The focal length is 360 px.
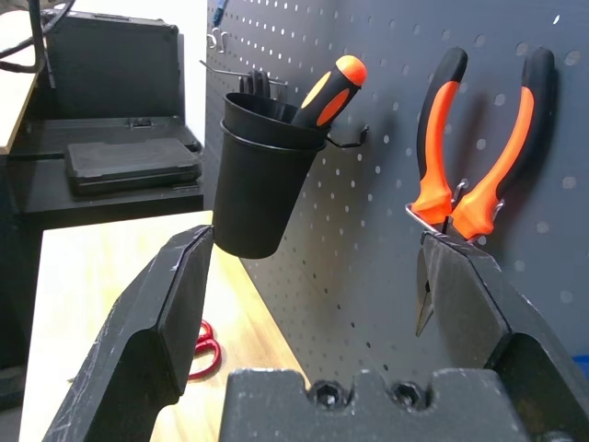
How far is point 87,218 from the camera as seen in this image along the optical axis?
895 mm

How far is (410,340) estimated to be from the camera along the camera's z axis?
10.63 inches

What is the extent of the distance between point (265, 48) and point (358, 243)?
0.868 ft

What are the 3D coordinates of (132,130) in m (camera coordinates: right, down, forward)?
(-0.596, -0.338, 1.378)

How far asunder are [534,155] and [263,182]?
6.49 inches

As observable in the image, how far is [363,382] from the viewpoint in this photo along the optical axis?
0.06 meters

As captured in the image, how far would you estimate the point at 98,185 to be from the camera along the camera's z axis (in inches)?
35.97

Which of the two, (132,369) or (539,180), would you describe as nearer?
(132,369)

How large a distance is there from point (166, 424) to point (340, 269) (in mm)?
239

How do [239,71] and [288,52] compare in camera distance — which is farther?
[239,71]

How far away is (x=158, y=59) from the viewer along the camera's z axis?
143.9cm

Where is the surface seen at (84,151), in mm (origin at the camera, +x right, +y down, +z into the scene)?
(-568, -188, 1004)

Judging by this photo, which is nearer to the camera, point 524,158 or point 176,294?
point 176,294

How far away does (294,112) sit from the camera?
305 mm

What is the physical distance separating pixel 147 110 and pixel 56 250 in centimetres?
107.2

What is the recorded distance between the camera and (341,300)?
13.78 inches

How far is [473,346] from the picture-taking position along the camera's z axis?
0.09 m

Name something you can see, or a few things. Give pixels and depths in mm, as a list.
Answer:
- orange-and-black handle (331, 87): 231 mm
- black cup (259, 174): 262 mm
- orange-and-black-handled pliers (508, 164): 175 mm
